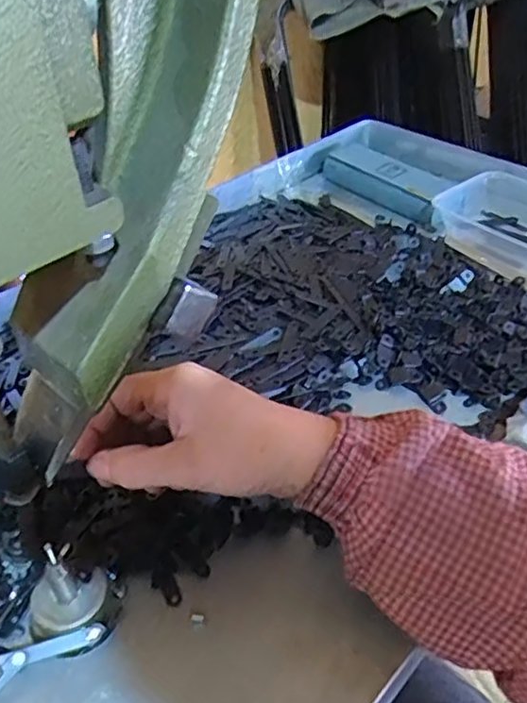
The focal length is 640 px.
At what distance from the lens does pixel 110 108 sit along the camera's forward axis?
0.738 feet

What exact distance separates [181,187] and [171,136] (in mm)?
18

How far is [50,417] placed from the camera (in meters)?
0.276

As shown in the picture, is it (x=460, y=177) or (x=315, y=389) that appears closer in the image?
(x=315, y=389)

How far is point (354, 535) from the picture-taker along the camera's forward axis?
0.321 metres

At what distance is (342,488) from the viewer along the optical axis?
323 mm

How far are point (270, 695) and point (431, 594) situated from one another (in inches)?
3.72

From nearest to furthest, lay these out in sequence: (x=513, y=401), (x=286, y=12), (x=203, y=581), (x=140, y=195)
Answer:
(x=140, y=195) → (x=203, y=581) → (x=513, y=401) → (x=286, y=12)

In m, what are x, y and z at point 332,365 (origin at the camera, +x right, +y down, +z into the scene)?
(0.053, 0.011, 0.487)

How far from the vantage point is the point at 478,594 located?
310 millimetres

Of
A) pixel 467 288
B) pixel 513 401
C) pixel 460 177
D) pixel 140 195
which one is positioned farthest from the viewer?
pixel 460 177

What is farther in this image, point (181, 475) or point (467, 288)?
point (467, 288)

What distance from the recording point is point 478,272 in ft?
1.882

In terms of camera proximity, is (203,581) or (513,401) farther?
(513,401)

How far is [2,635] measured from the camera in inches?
13.73

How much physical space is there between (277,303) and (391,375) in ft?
0.372

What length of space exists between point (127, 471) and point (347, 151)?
0.525m

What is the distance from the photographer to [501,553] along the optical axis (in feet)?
1.010

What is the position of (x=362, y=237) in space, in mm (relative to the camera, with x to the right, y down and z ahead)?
(97, -112, 625)

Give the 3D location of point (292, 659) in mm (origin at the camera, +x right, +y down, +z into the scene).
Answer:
(15, 159, 332)

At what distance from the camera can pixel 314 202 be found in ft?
2.290

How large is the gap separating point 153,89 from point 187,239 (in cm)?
5.4

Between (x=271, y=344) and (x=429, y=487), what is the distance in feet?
0.653
